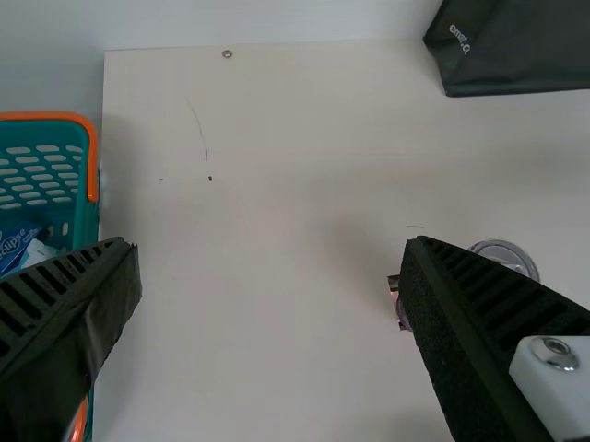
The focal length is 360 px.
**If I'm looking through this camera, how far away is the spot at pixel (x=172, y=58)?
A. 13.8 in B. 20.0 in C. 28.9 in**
B

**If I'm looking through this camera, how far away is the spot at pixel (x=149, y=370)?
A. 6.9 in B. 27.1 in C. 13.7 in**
C

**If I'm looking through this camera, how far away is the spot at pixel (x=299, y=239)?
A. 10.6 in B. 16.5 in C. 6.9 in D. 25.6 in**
B

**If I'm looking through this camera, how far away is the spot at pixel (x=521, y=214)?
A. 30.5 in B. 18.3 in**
B

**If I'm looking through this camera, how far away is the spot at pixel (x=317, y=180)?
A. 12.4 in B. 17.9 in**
B

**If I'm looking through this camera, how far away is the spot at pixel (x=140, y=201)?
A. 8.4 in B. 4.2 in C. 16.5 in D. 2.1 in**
C

